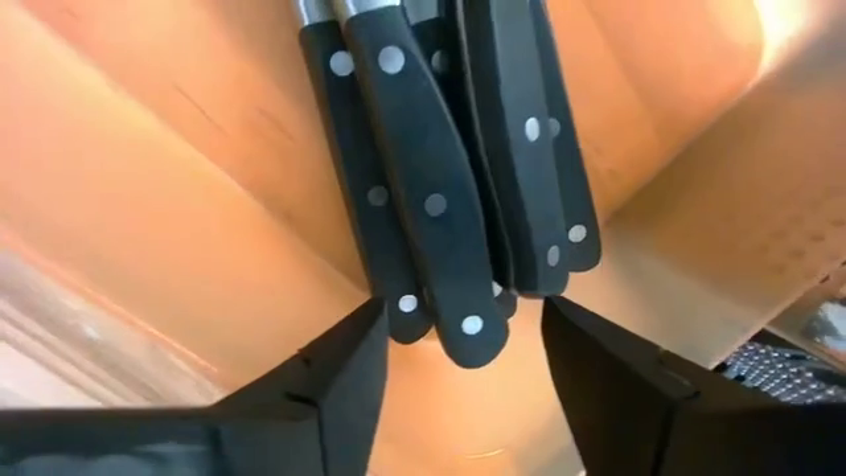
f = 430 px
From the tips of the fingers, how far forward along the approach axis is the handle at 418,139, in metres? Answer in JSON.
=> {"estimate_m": 0.010}
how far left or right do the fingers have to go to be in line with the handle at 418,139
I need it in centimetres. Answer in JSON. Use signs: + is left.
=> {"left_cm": 1.4}
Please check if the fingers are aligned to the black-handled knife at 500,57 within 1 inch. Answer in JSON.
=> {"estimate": false}
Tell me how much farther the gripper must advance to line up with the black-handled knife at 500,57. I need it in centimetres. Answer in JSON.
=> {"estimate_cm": 1.1}
